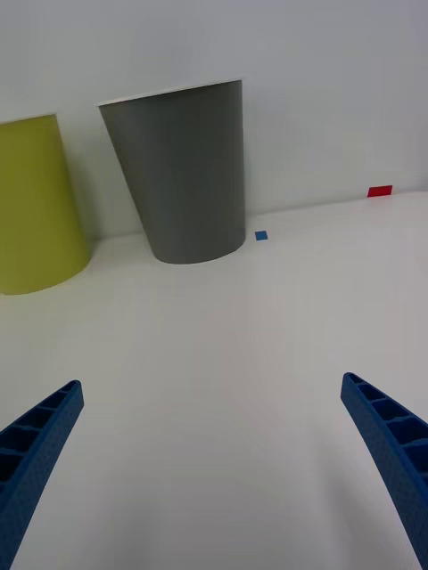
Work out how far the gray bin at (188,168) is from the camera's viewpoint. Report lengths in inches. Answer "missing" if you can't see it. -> Roughly 17.8 in from the viewpoint.
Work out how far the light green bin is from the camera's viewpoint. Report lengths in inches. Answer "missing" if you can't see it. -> Roughly 18.8 in from the viewpoint.
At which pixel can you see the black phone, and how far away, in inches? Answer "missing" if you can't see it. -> missing
